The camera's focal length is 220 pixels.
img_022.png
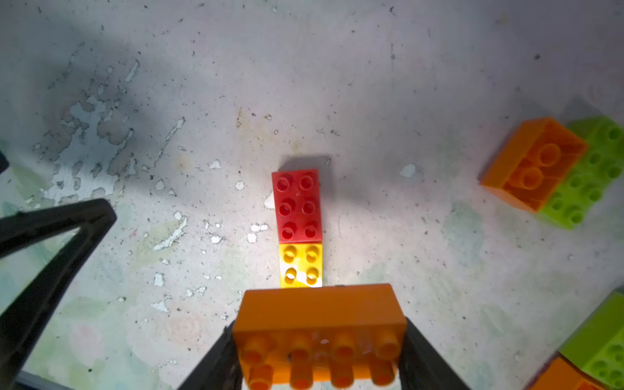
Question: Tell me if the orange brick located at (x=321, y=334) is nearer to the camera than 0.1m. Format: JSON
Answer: {"answer": true}

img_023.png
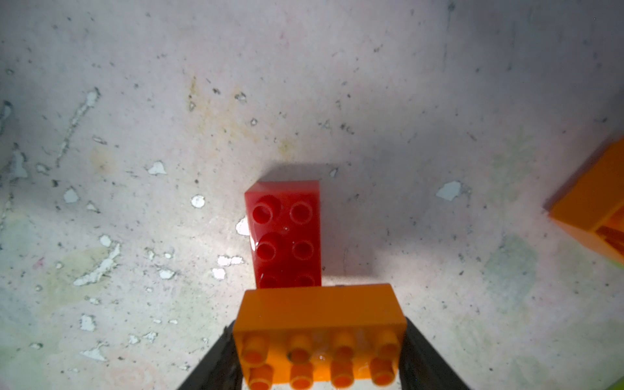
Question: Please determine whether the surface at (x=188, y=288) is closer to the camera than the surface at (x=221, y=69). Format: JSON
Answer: {"answer": false}

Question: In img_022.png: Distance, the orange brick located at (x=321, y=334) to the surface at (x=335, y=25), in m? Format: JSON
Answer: {"answer_m": 0.174}

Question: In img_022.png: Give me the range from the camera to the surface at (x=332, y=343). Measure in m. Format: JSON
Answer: {"answer_m": 0.080}

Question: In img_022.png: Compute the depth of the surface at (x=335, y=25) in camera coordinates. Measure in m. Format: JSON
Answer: {"answer_m": 0.151}

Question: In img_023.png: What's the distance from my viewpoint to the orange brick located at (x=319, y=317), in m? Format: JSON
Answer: {"answer_m": 0.079}

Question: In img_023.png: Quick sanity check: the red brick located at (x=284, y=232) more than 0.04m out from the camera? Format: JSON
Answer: {"answer": true}

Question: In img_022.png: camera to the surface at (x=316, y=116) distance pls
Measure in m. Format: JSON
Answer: {"answer_m": 0.162}

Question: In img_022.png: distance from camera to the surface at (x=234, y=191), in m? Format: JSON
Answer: {"answer_m": 0.175}

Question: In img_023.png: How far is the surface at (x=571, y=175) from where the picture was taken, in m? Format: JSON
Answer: {"answer_m": 0.111}

